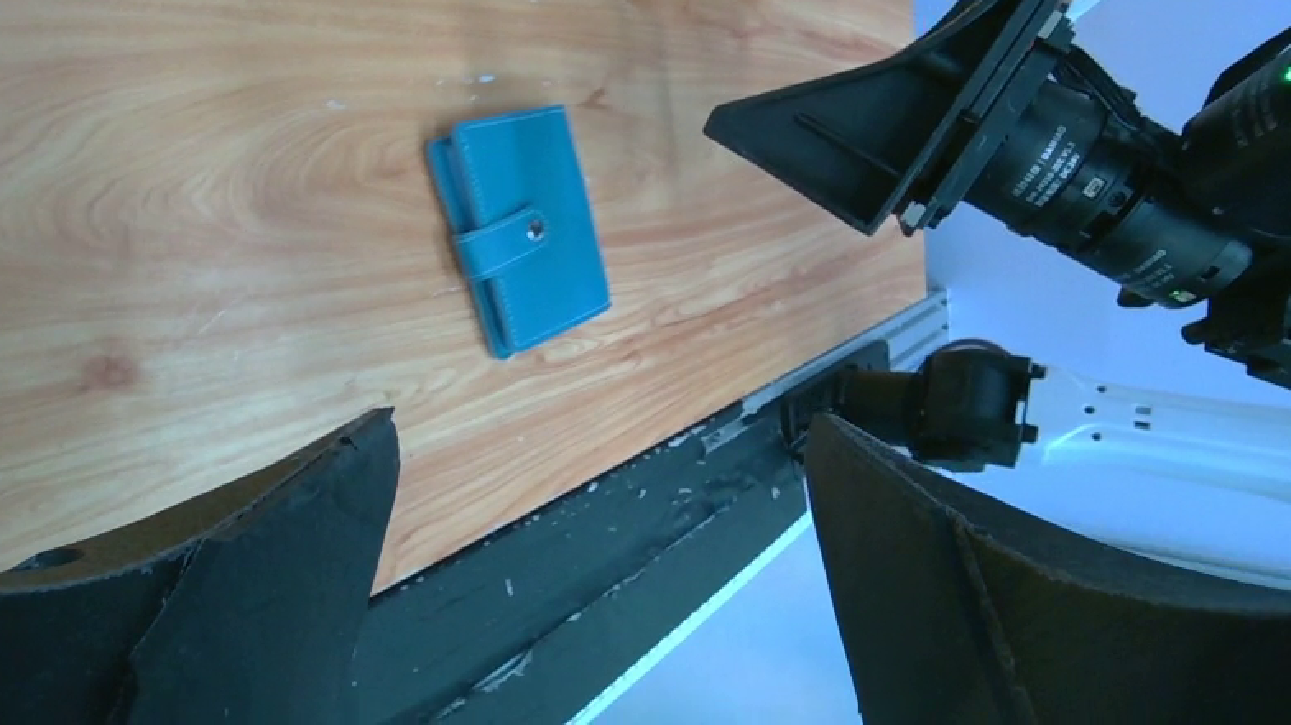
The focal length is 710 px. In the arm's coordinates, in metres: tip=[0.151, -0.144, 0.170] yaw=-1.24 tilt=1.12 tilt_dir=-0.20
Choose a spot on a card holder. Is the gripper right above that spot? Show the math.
Card holder: at (504, 165)
Where the gripper would land: (278, 378)
Error right in the image ≈ 0.090 m
Error up in the image ≈ 0.093 m
Image right, in the arm's axes = (cos(yaw), sin(yaw)) = (cos(-1.24), sin(-1.24)) = (0.325, -0.946)
Image up, in the arm's axes = (-sin(yaw), cos(yaw)) = (0.946, 0.325)
Move = error right * image right + error up * image up = 0.090 * (0.325, -0.946) + 0.093 * (0.946, 0.325) = (0.117, -0.055) m
Target = tip + move = (0.151, -0.144) + (0.117, -0.055) = (0.268, -0.199) m
Distance to move = sqrt(0.117^2 + (-0.055)^2) = 0.129 m
Lined up (within 0.02 m)? 0.129 >= 0.02, so no
